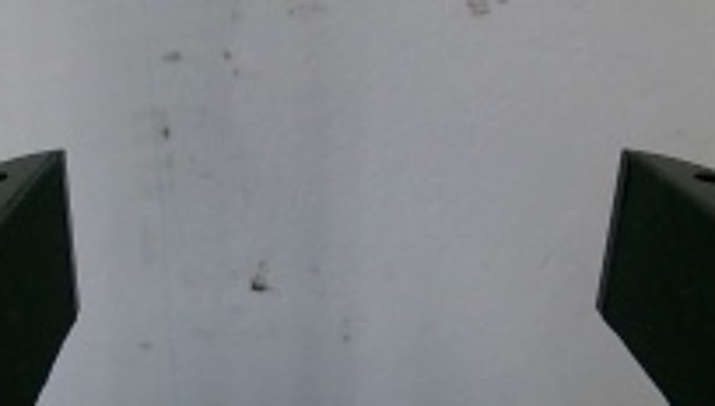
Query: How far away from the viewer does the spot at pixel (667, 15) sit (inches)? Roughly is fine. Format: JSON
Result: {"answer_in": 12}
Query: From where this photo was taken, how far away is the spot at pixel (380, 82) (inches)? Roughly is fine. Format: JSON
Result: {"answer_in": 12}
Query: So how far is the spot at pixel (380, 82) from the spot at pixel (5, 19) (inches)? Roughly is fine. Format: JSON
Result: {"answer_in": 6}
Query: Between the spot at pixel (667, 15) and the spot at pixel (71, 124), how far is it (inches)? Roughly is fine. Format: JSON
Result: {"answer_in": 10}
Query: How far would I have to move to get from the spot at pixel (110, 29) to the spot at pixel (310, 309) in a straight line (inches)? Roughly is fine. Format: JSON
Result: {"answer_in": 6}
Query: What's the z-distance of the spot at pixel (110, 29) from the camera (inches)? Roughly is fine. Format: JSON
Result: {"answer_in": 12}
